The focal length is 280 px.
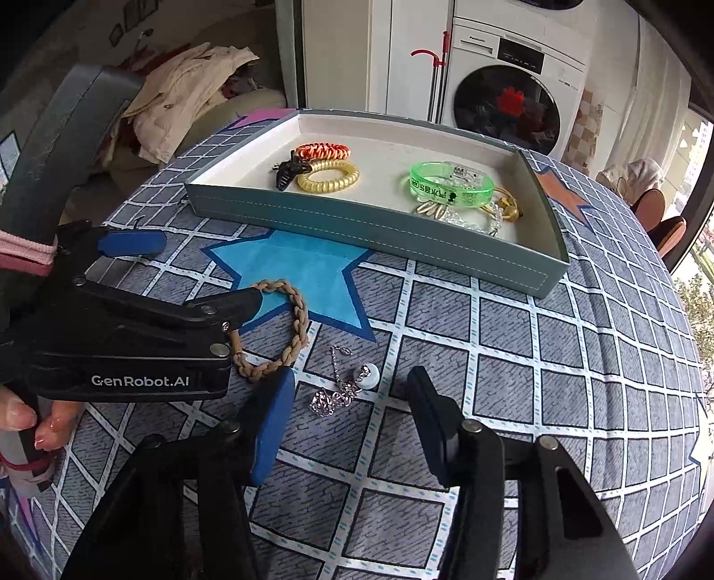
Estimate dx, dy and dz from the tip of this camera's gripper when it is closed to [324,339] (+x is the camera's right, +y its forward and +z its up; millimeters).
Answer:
(-14, 10, 19)

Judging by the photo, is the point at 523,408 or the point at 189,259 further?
the point at 189,259

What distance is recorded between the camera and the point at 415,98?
0.963 meters

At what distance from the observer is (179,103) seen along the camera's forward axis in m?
0.653

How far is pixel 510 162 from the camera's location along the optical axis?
25.3 cm

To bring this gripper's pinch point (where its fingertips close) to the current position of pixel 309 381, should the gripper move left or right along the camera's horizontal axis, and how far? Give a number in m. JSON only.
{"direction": "left", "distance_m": 0.020}

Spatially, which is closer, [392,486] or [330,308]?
[392,486]

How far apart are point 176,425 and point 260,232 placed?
14.3 centimetres

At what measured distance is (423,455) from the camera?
10.5 centimetres

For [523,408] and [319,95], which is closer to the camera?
[523,408]

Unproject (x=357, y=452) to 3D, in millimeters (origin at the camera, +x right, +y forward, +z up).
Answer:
(3, 106, -63)

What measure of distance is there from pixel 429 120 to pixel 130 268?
1.084 meters

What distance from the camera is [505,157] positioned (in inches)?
9.96

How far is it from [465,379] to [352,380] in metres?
0.057

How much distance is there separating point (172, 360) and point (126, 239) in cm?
13.2

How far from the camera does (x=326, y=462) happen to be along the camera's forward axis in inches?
4.09

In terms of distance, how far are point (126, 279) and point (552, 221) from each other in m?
0.336

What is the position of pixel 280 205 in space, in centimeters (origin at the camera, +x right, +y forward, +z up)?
(-4.6, 17.0, 6.6)

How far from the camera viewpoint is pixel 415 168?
0.705 feet

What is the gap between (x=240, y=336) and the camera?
14.0 cm

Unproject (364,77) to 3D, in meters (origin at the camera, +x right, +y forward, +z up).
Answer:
(0.054, 0.729, 0.810)

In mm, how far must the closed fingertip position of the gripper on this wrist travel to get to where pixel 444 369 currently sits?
47

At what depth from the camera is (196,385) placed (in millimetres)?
80

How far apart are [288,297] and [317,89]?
1064 mm

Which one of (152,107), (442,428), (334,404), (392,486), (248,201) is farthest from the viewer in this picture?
(152,107)

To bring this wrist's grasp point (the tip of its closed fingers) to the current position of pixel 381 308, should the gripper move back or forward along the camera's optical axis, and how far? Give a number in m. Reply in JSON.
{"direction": "forward", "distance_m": 0.023}

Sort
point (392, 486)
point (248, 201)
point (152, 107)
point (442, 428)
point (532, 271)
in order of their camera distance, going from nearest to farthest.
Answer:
1. point (442, 428)
2. point (392, 486)
3. point (532, 271)
4. point (248, 201)
5. point (152, 107)
